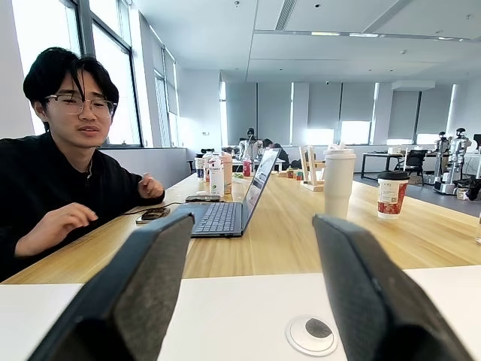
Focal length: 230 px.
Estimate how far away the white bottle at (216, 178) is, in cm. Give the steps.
Actual span ≈ 15.0 cm
Edge pixels: (215, 156), (217, 195)
Apparent span = √((217 − 215)² + (195 − 156)²) = 39 px
Depth = focal length × actual span / apparent span = 230 × 15.0 / 39 = 88.5 cm
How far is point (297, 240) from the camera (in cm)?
51.8
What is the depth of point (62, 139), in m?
0.59
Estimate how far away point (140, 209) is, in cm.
77.7
